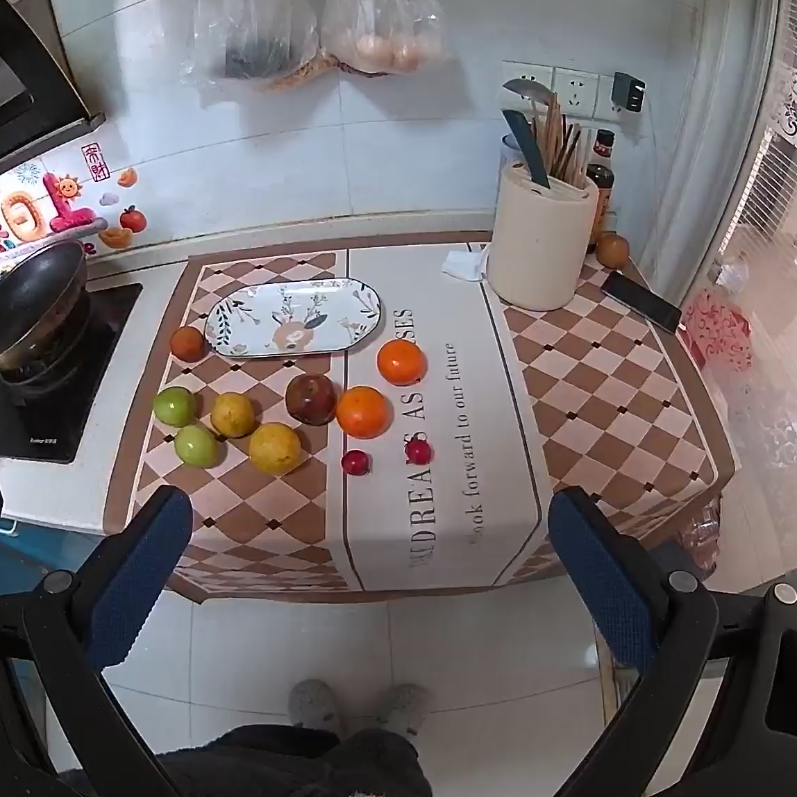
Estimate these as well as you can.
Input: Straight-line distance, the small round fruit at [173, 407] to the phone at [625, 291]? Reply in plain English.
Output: Best guess: 75.3 cm.
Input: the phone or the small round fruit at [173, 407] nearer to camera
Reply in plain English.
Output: Going with the small round fruit.
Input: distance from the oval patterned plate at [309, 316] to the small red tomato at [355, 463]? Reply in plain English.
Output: Close to 27.2 cm.
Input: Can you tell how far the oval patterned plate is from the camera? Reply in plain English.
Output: I'd estimate 66.8 cm.
